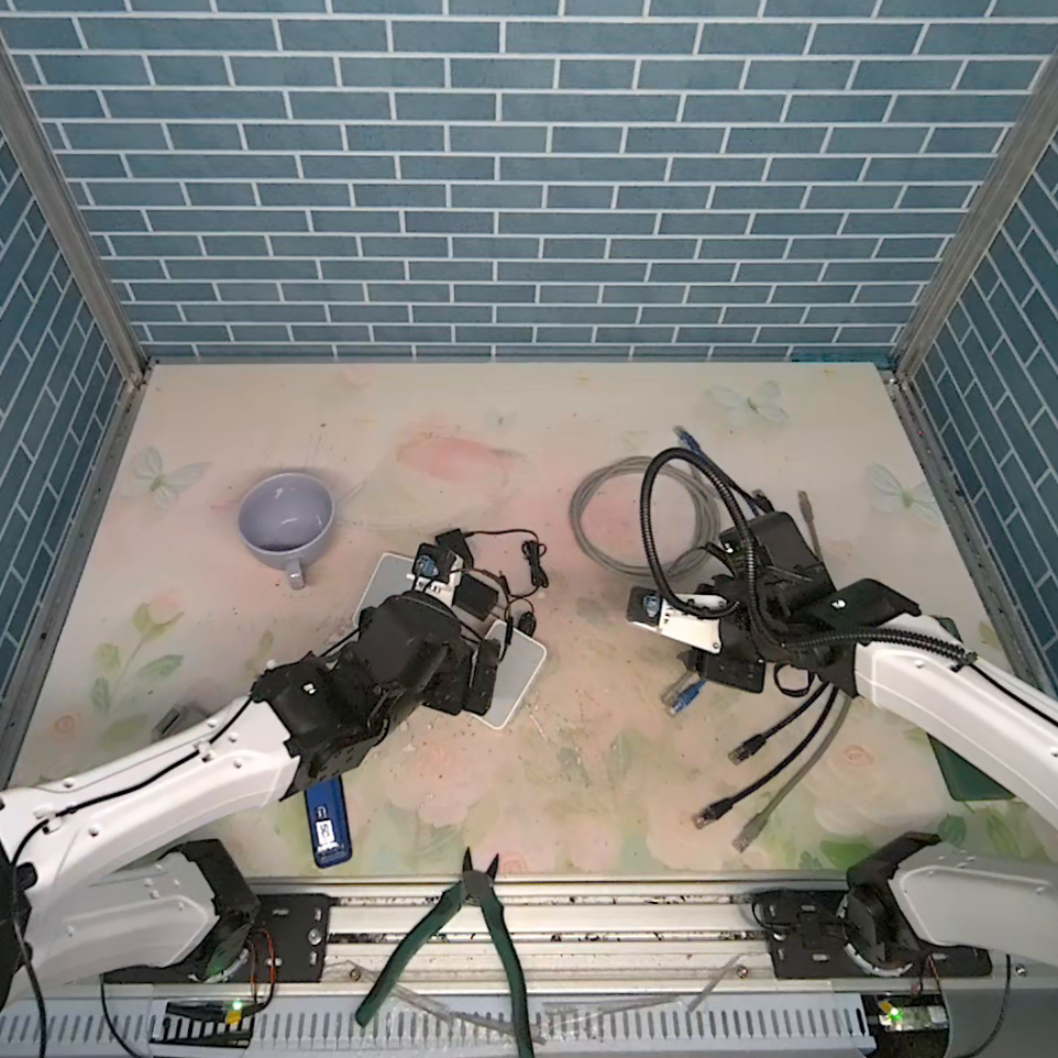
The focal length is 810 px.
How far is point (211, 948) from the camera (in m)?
0.644
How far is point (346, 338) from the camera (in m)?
1.251
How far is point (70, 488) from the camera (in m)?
1.099
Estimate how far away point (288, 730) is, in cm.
56.4
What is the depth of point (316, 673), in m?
0.626
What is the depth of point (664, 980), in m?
0.735
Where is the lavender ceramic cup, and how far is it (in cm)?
(284, 517), 102.8 cm
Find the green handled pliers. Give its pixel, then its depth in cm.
(474, 882), 78.0 cm
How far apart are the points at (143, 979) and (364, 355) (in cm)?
82.9
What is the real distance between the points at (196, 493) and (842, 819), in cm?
86.0
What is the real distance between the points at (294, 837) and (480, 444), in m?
0.541
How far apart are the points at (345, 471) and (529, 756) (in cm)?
45.3
